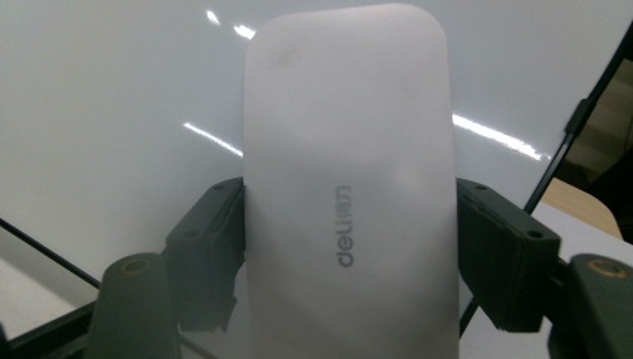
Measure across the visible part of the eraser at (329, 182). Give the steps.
Actual size ~ 5.8 cm
Endpoints: (245, 184), (454, 181)
Size in pixels = sqrt((454 - 245)**2 + (184 - 181)**2) = 209 px
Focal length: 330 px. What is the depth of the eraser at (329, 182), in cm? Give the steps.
Distance = focal length * actual size / size in pixels = 330 * 5.8 / 209 = 9.2 cm
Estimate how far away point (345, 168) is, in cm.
8.9
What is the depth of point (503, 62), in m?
0.115
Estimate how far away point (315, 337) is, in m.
0.088
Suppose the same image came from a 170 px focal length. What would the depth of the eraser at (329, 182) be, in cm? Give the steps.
Distance = focal length * actual size / size in pixels = 170 * 5.8 / 209 = 4.7 cm
